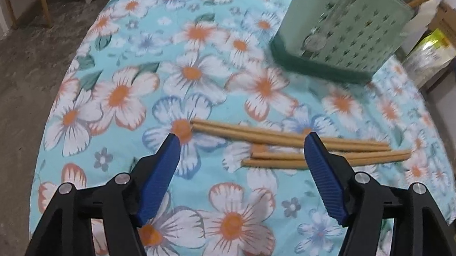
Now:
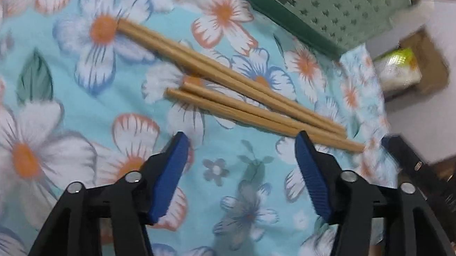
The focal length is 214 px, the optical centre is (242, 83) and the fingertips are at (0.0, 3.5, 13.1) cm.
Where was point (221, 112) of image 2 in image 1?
[284, 165]
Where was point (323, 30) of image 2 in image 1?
[348, 66]
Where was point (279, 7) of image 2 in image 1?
[306, 62]
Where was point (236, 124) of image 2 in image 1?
[297, 170]
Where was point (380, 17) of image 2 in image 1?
[392, 36]
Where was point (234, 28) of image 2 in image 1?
[276, 96]
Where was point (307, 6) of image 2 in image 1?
[328, 53]
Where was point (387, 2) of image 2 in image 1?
[393, 23]
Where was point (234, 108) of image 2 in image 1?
[292, 160]
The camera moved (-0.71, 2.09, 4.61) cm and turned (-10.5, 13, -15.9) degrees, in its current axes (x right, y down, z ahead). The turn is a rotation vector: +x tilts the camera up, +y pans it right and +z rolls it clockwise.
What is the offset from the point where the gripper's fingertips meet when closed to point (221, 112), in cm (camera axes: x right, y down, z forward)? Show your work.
In image 1: (284, 165)
Lens distortion: too large to triangulate
Estimated depth ≈ 13.1 cm
Right of the camera = (x - centre x) * depth / focal length = (221 - 242) * 13.1 / 214 = -1.3 cm
Down from the camera = (y - centre y) * depth / focal length = (112 - 83) * 13.1 / 214 = 1.8 cm
Offset = (right, down, depth) - fingertips = (-1.3, 1.8, 13.1) - (0.0, 3.5, 13.1) = (-1.3, -1.7, 0.0) cm
Is that point where the fingertips would close? maybe
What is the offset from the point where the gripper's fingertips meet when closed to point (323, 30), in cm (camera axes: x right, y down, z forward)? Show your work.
In image 1: (348, 66)
Lens distortion: too large to triangulate
Estimated depth ≈ 23.6 cm
Right of the camera ≈ 9.6 cm
Down from the camera ≈ -6.2 cm
Offset = (right, down, depth) - fingertips = (9.6, -6.2, 23.6) - (0.0, 3.5, 13.1) = (9.6, -9.7, 10.5) cm
Is that point where the fingertips would close? no
